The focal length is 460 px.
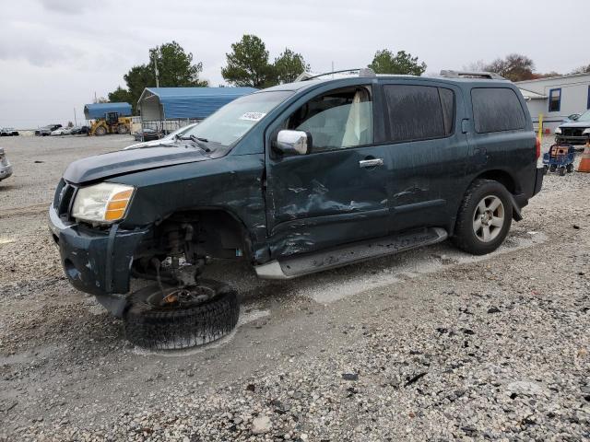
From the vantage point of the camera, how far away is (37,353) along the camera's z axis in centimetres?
323

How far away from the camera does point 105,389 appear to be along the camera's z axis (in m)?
2.78

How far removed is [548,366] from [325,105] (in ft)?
8.28

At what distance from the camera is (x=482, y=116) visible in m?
4.83

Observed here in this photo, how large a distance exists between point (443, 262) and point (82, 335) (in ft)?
11.3

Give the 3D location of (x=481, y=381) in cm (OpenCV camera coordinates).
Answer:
(109, 94, 271)

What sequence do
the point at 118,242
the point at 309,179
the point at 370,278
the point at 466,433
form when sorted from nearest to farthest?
the point at 466,433 → the point at 118,242 → the point at 309,179 → the point at 370,278

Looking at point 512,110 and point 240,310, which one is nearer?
point 240,310

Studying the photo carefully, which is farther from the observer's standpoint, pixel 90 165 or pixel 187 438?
pixel 90 165

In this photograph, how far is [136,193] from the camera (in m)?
2.98

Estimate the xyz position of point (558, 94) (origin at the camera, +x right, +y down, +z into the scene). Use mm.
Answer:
(16248, -7825, 28625)

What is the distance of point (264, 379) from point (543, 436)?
1.51 meters

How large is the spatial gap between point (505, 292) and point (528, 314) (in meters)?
0.46

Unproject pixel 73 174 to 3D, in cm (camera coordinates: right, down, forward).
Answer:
(-158, -33, 330)

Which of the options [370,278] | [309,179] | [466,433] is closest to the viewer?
[466,433]

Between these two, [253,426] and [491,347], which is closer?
[253,426]

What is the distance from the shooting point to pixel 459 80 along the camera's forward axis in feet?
15.7

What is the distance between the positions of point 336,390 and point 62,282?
317cm

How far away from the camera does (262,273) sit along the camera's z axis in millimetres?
3602

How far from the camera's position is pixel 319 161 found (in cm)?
372

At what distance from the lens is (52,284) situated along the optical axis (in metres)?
4.52

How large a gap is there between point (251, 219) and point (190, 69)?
53075 millimetres

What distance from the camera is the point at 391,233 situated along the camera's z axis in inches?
168
